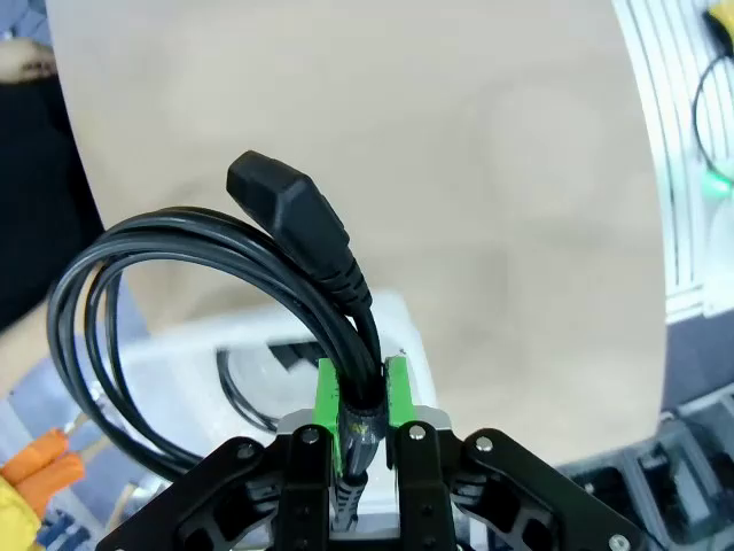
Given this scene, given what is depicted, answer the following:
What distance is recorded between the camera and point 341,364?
0.453 feet

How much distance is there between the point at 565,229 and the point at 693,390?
1673 millimetres

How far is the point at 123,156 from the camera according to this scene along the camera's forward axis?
1.303 feet

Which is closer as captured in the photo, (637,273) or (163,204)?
(637,273)

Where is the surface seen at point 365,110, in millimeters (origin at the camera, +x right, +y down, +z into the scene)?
(-1, -153, 350)

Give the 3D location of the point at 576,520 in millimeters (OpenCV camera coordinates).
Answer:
(45, 51, 72)

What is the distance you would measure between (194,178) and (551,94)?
0.356 meters

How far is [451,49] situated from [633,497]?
5.146 feet

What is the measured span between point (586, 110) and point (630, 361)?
27.6 cm

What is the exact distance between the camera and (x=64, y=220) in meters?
0.488

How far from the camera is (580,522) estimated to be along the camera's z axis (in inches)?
2.78

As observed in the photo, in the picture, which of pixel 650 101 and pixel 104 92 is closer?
pixel 104 92

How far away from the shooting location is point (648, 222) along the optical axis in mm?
344

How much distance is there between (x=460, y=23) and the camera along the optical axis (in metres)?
0.309

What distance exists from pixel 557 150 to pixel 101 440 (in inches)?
90.89

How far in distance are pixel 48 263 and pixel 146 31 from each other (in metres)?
0.348

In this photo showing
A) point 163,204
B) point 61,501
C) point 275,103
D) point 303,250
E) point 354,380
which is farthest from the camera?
point 61,501

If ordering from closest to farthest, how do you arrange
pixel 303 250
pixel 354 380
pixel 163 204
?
pixel 303 250 < pixel 354 380 < pixel 163 204

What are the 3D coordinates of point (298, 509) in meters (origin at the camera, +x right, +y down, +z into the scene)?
(-0.015, 0.049, 0.080)

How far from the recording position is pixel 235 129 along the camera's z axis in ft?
1.220

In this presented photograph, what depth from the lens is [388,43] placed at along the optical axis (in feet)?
1.066

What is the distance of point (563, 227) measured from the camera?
0.362m

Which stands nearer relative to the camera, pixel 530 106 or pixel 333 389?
pixel 333 389
